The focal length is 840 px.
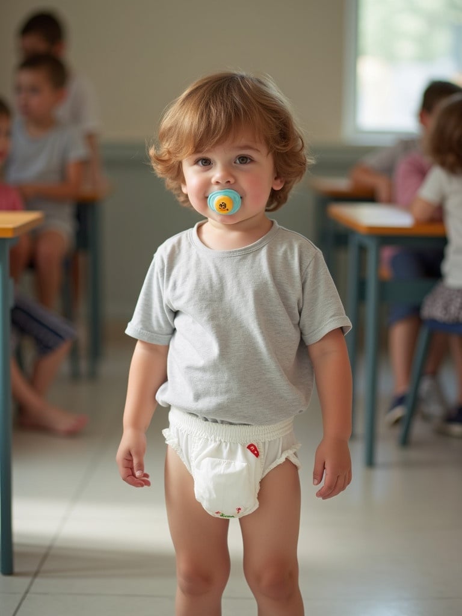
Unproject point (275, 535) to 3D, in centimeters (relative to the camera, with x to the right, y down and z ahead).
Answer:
(6, 33, 122)

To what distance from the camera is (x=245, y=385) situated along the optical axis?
1.21 m

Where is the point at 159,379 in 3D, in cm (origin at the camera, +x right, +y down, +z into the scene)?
(-11, 11, 133)

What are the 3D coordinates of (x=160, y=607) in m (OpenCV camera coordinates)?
(-0.13, 0.57, 1.60)

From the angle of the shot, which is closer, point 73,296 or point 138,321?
point 138,321

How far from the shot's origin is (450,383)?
3.41 meters

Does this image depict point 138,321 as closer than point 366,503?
Yes

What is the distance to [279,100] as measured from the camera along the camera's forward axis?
1240mm

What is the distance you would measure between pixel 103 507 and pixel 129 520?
4.4 inches

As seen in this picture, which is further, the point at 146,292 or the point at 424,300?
the point at 424,300

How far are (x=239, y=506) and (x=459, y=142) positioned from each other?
146 centimetres

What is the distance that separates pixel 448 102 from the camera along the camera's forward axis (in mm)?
2322

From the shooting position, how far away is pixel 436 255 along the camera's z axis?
2.98 meters

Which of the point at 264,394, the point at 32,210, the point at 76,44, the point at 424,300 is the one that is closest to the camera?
the point at 264,394

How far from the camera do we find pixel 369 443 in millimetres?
2416

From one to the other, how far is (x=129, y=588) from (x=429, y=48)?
11.6ft

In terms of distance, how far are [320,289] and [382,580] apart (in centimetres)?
80

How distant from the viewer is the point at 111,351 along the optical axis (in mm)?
3871

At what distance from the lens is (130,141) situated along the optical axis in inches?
173

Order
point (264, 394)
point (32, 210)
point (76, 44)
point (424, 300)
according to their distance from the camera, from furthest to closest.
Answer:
1. point (76, 44)
2. point (32, 210)
3. point (424, 300)
4. point (264, 394)

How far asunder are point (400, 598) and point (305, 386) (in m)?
0.64

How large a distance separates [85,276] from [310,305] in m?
2.99

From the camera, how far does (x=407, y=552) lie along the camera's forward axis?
1.86m
